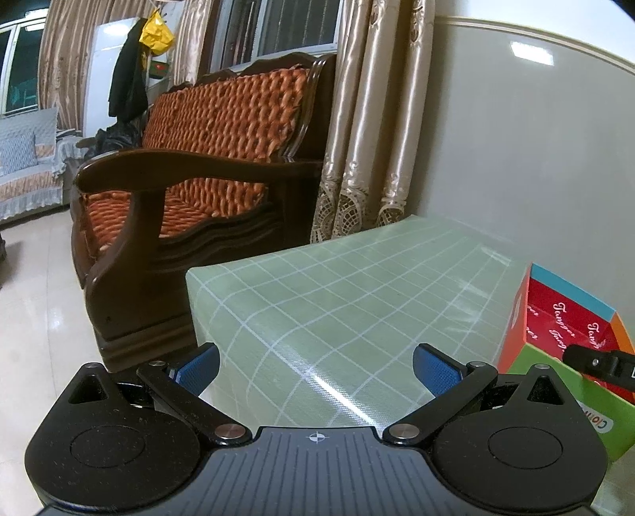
measured depth of pixel (x=105, y=200) (cm) = 78.9
pixel (x=87, y=249) depth estimate (cm) = 51.9
estimated depth of pixel (x=215, y=83) (cm) = 100.5
larger camera distance pixel (x=100, y=139) or pixel (x=207, y=162) = pixel (x=100, y=139)
pixel (x=100, y=139) ↔ pixel (x=215, y=83) distance (cm) = 94.7
how much farther pixel (x=233, y=189) is than pixel (x=373, y=222) (cm) = 13.9
